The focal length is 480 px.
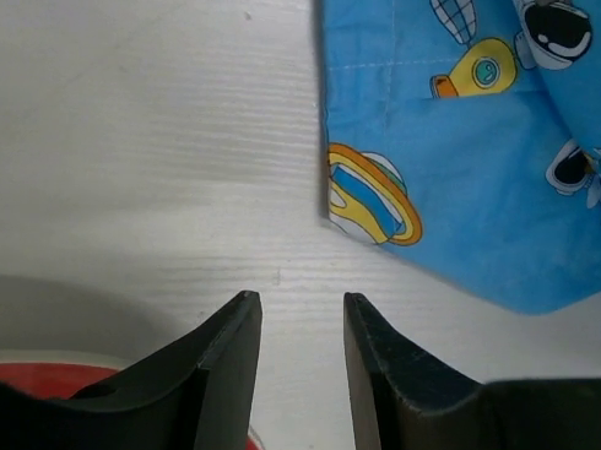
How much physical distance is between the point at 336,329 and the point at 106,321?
0.318 feet

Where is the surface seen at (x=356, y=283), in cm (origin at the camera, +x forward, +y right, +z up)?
(21.0, 2.5, -2.6)

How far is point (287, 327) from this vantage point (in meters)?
0.206

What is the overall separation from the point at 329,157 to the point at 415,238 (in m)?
0.057

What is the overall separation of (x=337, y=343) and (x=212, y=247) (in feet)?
0.256

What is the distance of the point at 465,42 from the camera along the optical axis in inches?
7.14

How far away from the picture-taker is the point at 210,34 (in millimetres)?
156

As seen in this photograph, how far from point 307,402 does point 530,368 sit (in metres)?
0.144

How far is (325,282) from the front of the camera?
204 mm

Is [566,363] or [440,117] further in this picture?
[566,363]

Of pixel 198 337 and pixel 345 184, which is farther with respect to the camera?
pixel 345 184

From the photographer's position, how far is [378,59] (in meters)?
0.174

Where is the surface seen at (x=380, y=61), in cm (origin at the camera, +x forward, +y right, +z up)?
(17.5, 2.9, 5.9)

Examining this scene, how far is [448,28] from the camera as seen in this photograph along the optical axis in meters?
0.178

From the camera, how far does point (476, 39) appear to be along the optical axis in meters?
0.182

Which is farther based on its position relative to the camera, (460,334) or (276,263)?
(460,334)

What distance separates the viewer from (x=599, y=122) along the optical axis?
0.194 metres

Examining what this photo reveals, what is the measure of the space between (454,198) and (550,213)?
59 millimetres

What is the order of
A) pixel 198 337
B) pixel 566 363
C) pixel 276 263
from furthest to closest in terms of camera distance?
pixel 566 363, pixel 276 263, pixel 198 337

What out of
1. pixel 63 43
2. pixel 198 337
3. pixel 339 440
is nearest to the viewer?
pixel 198 337

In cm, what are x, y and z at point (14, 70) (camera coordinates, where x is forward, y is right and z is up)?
(14.2, -8.2, 4.4)

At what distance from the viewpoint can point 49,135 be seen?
0.494 feet

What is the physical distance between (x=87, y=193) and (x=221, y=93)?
5.5cm
